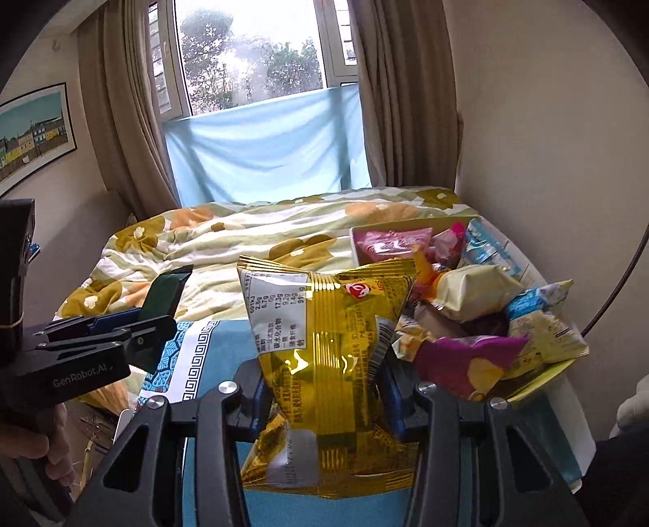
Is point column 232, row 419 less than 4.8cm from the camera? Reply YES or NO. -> NO
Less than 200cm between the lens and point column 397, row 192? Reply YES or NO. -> YES
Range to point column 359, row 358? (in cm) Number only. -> 8.7
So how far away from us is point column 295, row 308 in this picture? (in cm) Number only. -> 9.5
